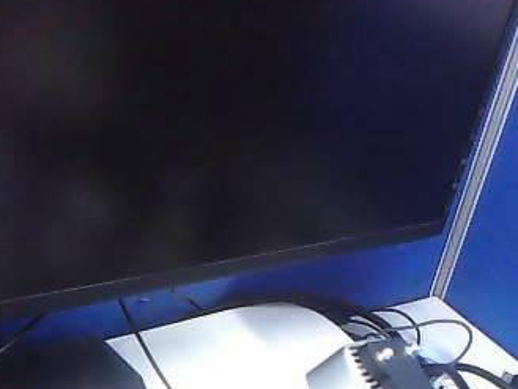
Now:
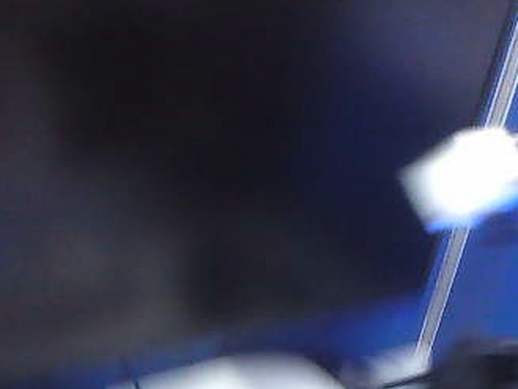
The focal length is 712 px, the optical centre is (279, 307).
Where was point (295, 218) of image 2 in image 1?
[308, 144]
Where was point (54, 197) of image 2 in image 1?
[40, 112]
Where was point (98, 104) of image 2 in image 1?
[88, 2]
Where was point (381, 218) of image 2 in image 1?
[402, 146]
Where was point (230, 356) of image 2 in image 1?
[235, 299]
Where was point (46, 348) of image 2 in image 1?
[36, 284]
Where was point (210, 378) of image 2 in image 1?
[214, 322]
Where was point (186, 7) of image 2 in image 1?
out of view
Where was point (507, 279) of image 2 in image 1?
out of view
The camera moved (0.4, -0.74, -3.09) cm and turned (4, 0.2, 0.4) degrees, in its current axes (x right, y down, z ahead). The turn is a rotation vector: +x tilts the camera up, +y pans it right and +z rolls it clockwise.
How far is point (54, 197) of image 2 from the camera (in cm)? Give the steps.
In image 1: (40, 112)
Lens distortion: small
Without the rotation = (40, 112) rotated by (-4, -0.2, -0.4) degrees = (40, 166)
Parallax in y = 166 - 197 = -31 px
Pixels from centre = 166 - 307 = -141 px
Depth = (focal length * move down - pixels from centre * move ahead) / parallax = (712 * (-0.74) - (-141) * (-3.09)) / (-31) = (-526.88 - 435.69) / (-31) = -962.57 / (-31) = 31.1 cm
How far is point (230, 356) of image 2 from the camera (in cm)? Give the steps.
In image 1: (235, 299)
Lens distortion: small
Without the rotation = (235, 299) rotated by (-4, -0.2, -0.4) degrees = (233, 349)
Parallax in y = 349 - 356 = -7 px, too small to triangulate
Depth ≈ 63.3 cm
